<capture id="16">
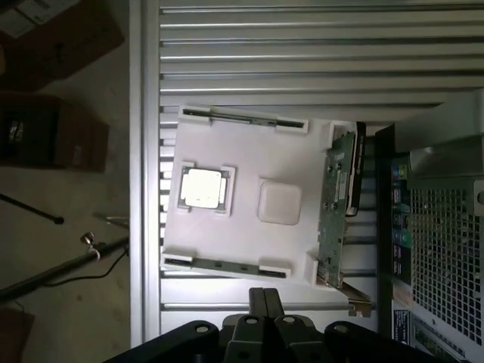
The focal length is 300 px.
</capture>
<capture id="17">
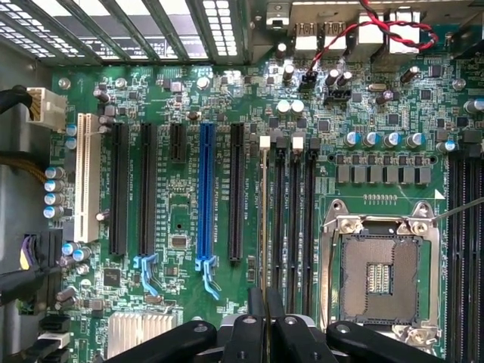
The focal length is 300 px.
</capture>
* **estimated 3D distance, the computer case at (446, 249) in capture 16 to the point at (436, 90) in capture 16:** 21.0 cm
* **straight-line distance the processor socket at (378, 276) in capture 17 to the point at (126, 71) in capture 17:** 22.3 cm
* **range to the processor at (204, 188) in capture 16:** 33.7 cm
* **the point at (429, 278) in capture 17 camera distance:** 19.5 cm
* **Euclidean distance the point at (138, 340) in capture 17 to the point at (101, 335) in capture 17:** 3.3 cm
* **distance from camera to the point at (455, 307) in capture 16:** 23.4 cm
